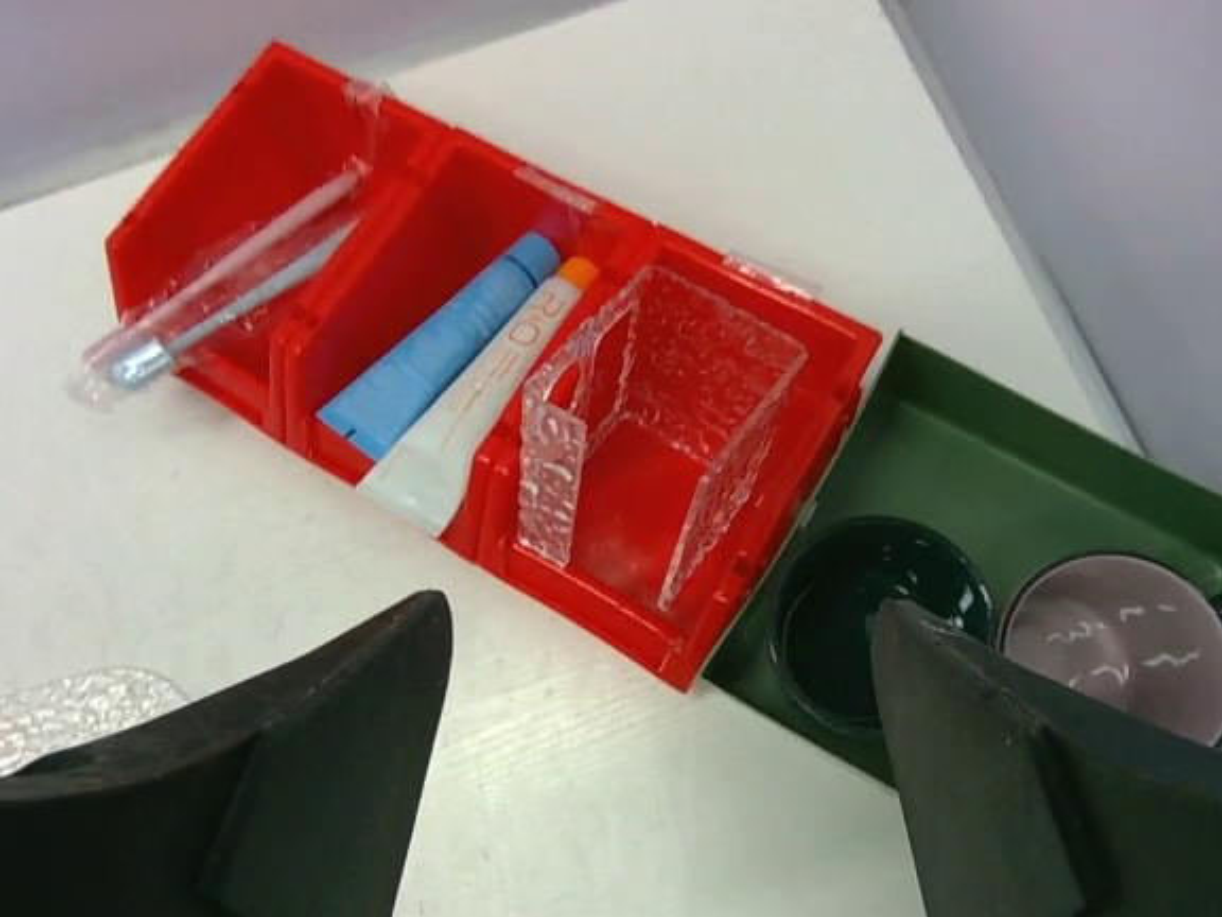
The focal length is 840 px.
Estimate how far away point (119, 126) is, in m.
0.54
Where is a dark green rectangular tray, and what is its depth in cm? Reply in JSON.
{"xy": [949, 451], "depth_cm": 43.5}
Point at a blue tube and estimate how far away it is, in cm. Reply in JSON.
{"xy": [385, 402], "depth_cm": 41.8}
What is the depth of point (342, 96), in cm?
43.2
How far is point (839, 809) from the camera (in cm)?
39.3
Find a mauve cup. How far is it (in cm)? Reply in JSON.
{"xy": [1114, 627], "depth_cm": 38.7}
